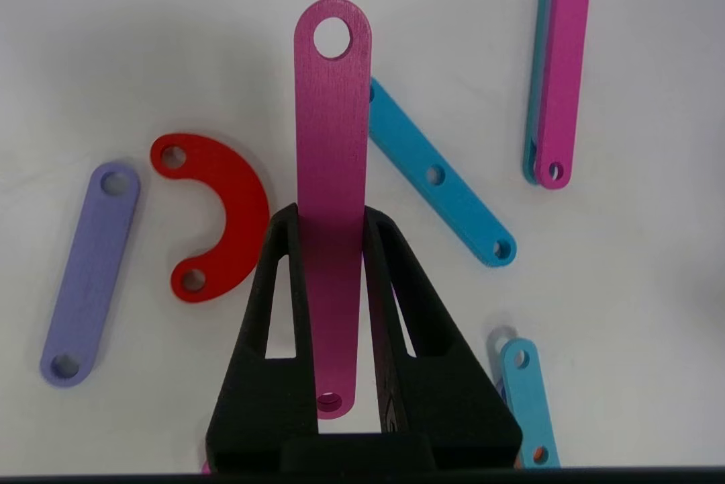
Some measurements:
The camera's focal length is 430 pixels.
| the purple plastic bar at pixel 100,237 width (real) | 2 cm |
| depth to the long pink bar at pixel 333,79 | 10 cm |
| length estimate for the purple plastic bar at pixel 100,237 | 9 cm |
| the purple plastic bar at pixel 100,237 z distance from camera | 17 cm |
